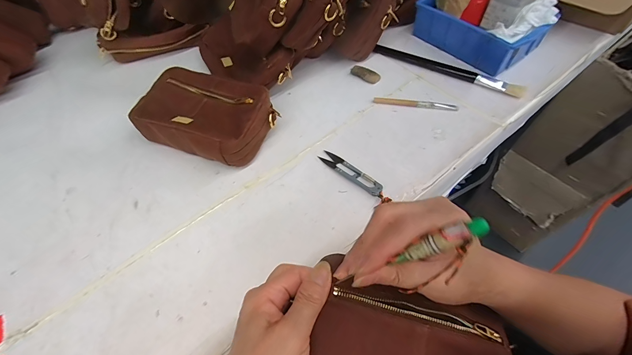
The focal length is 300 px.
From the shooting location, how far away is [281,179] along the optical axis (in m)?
0.408

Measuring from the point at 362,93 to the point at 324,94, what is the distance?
65 millimetres

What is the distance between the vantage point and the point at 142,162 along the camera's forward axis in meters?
0.438

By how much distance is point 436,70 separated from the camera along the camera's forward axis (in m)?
0.513

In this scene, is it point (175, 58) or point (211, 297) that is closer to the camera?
point (211, 297)

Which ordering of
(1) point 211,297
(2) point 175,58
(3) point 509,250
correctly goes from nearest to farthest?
(1) point 211,297, (2) point 175,58, (3) point 509,250

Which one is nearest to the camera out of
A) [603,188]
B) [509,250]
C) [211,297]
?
[211,297]

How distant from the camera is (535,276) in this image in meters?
0.268

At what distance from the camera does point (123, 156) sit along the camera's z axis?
1.480ft

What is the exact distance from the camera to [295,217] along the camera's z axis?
1.226 ft

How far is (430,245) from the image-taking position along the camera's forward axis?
0.181 m

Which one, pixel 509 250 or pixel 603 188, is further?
pixel 509 250

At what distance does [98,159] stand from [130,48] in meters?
0.240

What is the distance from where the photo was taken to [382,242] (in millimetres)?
193

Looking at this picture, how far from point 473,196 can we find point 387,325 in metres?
0.949

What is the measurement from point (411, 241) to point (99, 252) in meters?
0.374

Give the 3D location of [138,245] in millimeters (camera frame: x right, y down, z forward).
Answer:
(-219, 84, 366)

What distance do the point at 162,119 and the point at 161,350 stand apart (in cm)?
28.5

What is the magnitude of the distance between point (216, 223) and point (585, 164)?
89.5 cm

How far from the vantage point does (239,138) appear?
389mm

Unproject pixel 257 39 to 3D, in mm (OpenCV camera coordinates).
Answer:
(-84, -199, 428)

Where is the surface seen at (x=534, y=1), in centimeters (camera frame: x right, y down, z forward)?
(35.0, -28.3, 47.6)

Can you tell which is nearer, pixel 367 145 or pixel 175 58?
pixel 367 145
